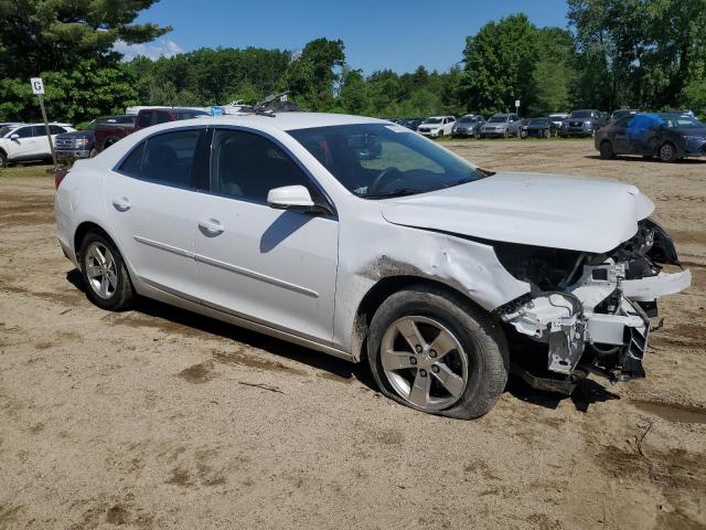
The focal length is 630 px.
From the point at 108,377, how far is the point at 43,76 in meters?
37.5

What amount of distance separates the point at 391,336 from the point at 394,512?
1.04 meters

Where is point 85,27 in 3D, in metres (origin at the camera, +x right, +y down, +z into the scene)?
(-15.00, -13.33, 35.31)

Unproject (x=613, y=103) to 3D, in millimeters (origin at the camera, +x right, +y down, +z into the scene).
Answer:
(23590, -14613, 56938)

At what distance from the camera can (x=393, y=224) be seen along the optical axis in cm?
348

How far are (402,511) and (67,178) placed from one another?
4211 millimetres

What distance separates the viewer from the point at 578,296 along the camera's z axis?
3330mm

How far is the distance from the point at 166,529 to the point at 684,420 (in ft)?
9.02

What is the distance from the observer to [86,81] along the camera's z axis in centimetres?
3703

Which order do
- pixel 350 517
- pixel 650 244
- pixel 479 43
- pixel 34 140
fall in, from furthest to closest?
pixel 479 43 → pixel 34 140 → pixel 650 244 → pixel 350 517

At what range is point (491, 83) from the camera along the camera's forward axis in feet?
216

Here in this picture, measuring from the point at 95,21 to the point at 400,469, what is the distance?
3991 cm

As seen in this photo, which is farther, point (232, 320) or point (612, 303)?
point (232, 320)

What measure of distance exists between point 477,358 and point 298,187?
140cm

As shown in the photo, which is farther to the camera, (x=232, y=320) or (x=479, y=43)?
(x=479, y=43)

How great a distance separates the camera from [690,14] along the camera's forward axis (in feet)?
155

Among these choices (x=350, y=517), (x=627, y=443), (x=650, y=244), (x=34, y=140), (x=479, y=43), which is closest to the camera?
(x=350, y=517)

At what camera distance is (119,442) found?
11.1 feet

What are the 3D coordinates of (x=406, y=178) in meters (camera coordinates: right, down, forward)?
(0.35, -0.56, 4.09)

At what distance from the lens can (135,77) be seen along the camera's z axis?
40.5 m

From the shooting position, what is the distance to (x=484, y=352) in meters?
3.25

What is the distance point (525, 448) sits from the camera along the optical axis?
10.6 ft

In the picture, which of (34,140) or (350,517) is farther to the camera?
(34,140)
